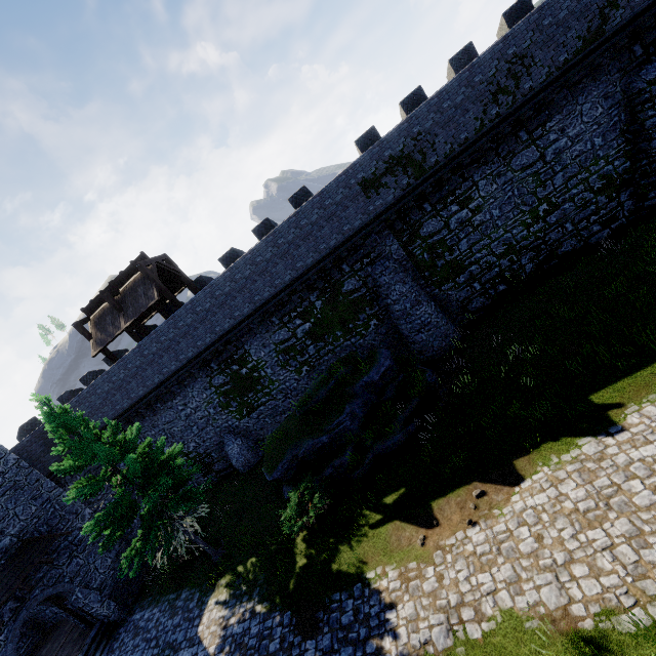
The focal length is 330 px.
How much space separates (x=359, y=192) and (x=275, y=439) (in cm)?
1292

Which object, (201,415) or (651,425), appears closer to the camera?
(651,425)

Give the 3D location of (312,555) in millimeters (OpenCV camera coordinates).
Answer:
(-588, 8404, 12141)

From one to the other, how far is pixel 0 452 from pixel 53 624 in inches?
483

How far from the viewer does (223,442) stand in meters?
22.3

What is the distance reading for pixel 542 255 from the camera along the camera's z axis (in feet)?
55.1

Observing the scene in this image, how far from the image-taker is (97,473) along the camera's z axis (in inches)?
911

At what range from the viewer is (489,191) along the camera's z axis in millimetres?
15781

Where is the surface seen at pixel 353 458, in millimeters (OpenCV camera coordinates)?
(1070, 5569, 13977)

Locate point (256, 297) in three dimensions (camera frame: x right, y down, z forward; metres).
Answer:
(-3.86, -1.64, 17.78)

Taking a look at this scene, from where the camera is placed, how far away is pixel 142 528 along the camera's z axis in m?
13.7

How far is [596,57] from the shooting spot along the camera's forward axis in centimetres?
1341

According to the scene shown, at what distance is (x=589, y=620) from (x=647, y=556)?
176 centimetres

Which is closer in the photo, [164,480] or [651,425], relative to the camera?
[651,425]

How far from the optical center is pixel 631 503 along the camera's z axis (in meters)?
7.47

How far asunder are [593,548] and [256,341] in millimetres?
16245

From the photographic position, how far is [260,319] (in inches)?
723

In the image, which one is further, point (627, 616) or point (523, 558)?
point (523, 558)

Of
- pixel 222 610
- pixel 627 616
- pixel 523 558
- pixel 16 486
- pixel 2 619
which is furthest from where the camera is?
pixel 16 486

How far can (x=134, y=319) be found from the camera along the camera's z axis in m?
18.5

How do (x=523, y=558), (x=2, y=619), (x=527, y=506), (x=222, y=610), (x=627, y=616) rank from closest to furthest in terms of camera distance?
(x=627, y=616)
(x=523, y=558)
(x=527, y=506)
(x=222, y=610)
(x=2, y=619)

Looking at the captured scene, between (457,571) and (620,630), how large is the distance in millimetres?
3334

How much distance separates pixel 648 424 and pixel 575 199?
11873mm
